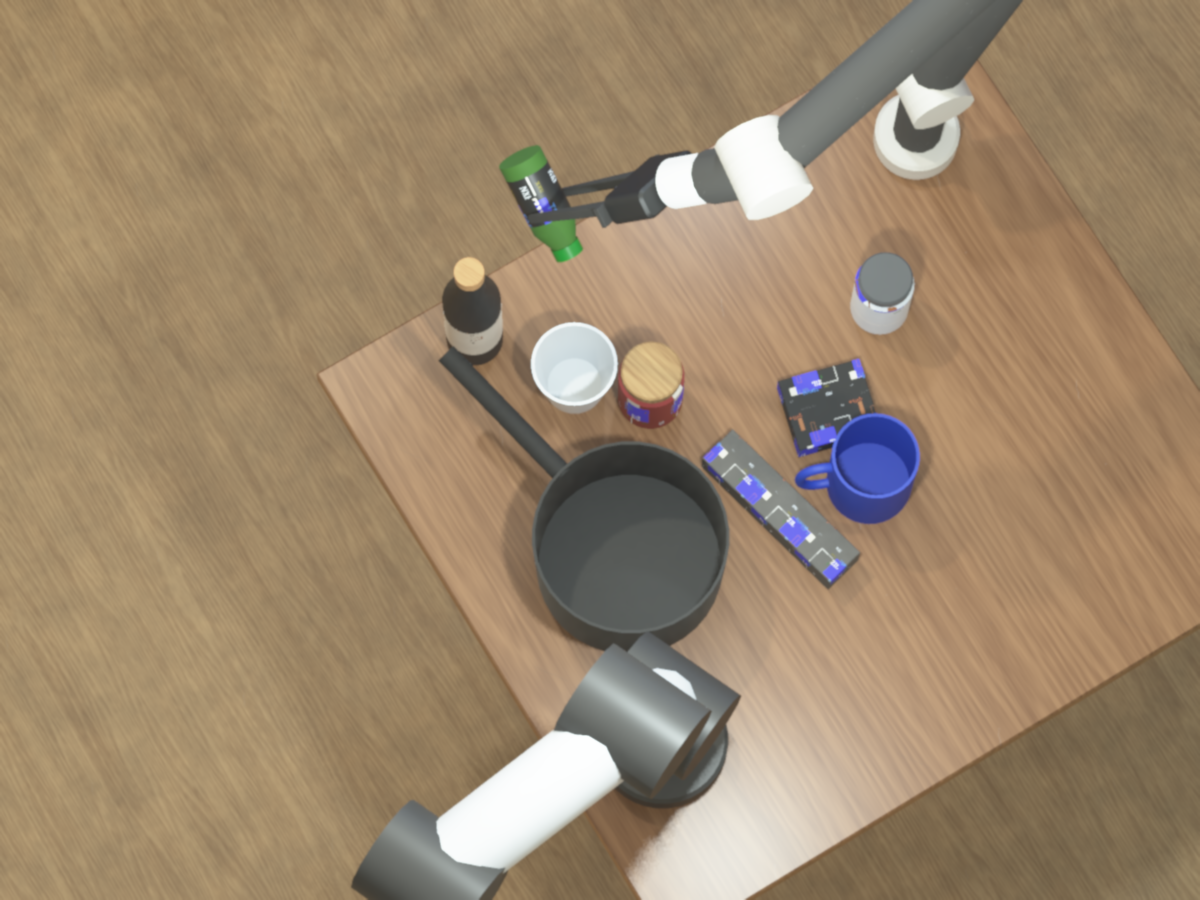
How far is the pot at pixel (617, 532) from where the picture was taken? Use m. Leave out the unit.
4.43
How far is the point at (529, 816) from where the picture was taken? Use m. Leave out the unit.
3.99
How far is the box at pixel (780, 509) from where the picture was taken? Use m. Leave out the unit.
4.40
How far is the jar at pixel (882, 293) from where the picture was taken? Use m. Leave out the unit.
4.39
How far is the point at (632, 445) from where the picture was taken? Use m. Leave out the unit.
4.34
